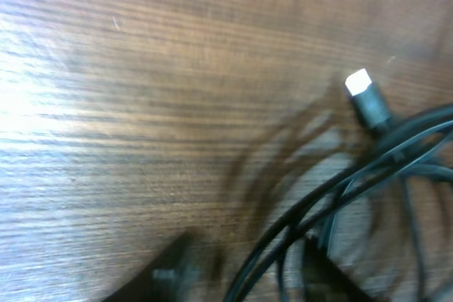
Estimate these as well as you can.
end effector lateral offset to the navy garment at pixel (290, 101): not visible
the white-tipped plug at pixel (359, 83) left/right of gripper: right
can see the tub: no
